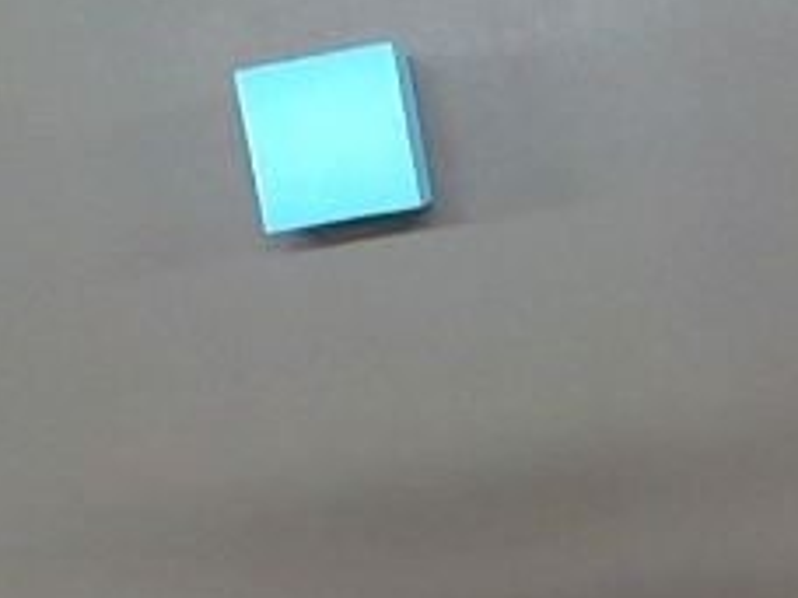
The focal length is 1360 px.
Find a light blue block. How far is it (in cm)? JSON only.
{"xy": [330, 127], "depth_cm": 51.7}
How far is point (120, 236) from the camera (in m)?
0.569
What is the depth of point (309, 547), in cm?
59.1
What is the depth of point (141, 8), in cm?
55.2
